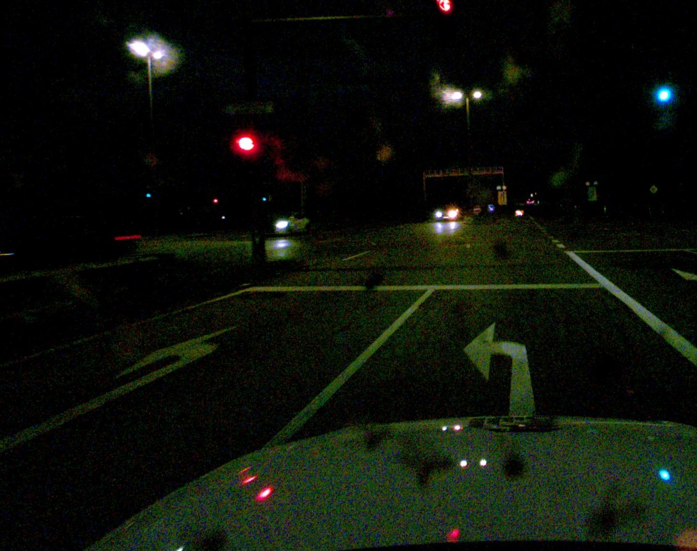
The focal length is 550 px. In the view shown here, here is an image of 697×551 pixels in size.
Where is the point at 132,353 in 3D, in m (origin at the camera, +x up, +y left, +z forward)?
(-0.81, 2.24, 7.11)

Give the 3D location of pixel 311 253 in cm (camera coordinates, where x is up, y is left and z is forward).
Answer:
(78, 120, 2085)

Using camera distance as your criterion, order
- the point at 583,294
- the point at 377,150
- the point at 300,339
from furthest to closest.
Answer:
the point at 377,150
the point at 583,294
the point at 300,339

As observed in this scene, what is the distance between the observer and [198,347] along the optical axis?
7071 mm

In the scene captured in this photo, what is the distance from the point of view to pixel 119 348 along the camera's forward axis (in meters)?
7.43

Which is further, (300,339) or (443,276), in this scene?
(443,276)

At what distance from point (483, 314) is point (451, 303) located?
1.20 m

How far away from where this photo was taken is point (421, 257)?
56.9 feet

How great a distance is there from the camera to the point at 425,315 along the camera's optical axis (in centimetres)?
798

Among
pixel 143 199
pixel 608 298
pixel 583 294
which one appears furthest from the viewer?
pixel 143 199

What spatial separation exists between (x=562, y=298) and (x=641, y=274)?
11.5 ft

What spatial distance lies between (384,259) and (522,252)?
4.52m

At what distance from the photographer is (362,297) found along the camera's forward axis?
10.2 meters

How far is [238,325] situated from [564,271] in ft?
23.9

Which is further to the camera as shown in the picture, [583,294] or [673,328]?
[583,294]

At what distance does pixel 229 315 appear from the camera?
9196 millimetres

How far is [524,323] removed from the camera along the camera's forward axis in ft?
22.9

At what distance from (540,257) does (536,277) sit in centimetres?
451

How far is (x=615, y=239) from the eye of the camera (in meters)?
21.3

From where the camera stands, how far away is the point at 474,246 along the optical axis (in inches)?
826

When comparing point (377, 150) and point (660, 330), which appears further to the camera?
point (377, 150)

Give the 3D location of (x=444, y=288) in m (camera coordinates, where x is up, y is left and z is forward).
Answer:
(-0.28, -1.81, 10.47)

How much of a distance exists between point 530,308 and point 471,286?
2690 millimetres
